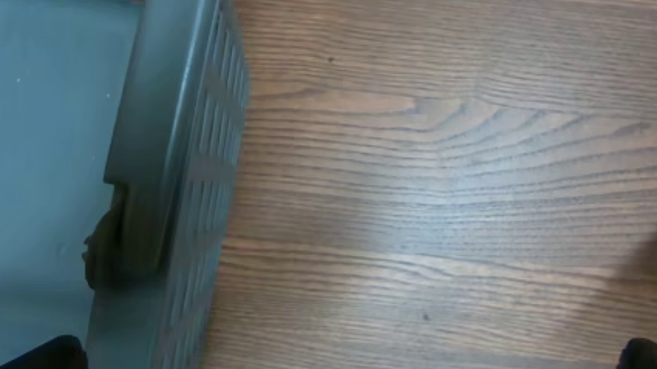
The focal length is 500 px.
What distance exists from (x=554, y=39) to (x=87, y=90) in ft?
1.216

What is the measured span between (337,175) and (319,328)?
12.0cm

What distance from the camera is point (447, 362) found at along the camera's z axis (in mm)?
388

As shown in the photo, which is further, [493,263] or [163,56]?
[493,263]

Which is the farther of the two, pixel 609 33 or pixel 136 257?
pixel 609 33

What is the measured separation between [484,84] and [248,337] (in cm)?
27.3

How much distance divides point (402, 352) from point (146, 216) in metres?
0.289

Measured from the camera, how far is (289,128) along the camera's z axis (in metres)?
0.397

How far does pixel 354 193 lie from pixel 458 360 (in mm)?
154

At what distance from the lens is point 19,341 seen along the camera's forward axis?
0.389m

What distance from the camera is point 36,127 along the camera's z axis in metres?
0.395

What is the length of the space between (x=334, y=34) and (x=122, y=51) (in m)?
0.166

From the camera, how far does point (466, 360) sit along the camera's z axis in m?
0.388

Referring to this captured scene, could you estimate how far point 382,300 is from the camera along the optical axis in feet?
1.282

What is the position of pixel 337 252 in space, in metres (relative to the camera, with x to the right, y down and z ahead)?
(0.008, 0.053, 0.393)

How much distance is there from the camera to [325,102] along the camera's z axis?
0.397m

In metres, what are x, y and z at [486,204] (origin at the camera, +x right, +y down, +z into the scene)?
(0.125, 0.016, 0.392)

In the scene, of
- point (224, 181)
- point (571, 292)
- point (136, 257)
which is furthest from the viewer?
point (571, 292)

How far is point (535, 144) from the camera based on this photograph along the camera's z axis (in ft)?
1.288

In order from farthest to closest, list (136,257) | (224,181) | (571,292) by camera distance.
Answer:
(571,292) → (224,181) → (136,257)

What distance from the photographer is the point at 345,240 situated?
39.3 cm

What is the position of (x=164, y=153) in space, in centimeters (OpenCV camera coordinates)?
(-4.9, -0.9, 15.4)
